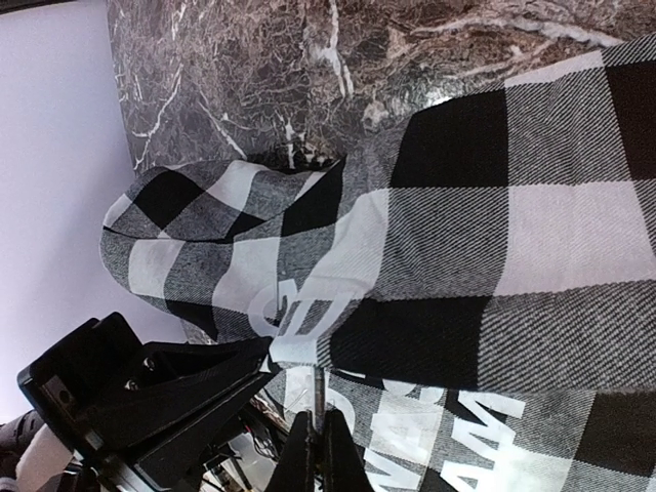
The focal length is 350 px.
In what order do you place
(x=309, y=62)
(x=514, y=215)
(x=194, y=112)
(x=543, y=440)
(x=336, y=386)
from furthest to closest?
(x=194, y=112), (x=336, y=386), (x=309, y=62), (x=543, y=440), (x=514, y=215)

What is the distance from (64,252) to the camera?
47.5 centimetres

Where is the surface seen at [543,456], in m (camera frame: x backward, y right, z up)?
(-0.108, 0.094, -0.087)

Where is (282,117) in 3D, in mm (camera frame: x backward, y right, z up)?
(-208, -22, 81)

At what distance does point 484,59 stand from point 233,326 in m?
0.16

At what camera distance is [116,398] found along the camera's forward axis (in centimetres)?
11.2

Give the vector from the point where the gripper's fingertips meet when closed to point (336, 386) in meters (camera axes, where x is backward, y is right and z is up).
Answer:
(-0.107, 0.011, -0.032)

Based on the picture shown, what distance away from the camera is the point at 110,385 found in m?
0.12

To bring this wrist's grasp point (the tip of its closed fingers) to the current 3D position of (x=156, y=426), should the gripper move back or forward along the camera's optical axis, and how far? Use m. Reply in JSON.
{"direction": "forward", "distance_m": 0.019}

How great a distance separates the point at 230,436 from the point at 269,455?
2.81 inches

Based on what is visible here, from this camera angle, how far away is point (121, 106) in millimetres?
479

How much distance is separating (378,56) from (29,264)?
0.59 meters

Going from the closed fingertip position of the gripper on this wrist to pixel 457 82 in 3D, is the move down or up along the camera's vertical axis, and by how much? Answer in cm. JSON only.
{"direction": "up", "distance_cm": 11.8}

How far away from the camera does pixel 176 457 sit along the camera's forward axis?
11.6 centimetres

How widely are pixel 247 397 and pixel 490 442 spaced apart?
0.11 metres

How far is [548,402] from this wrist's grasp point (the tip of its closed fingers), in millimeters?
93

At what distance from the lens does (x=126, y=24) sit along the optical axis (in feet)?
1.22

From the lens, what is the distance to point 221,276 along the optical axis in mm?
179

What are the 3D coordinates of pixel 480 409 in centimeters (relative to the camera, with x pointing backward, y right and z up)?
(-13.5, 7.3, -7.3)

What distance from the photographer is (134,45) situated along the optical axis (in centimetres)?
36.4

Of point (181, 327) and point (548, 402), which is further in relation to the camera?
point (181, 327)

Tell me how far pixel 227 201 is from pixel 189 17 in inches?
7.59

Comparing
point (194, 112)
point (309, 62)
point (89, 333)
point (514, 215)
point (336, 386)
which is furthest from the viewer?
point (194, 112)

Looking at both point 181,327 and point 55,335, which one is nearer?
point 55,335

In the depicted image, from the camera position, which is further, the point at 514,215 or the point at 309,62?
the point at 309,62

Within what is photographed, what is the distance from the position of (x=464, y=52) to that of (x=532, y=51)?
0.03 meters

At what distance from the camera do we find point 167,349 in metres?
0.16
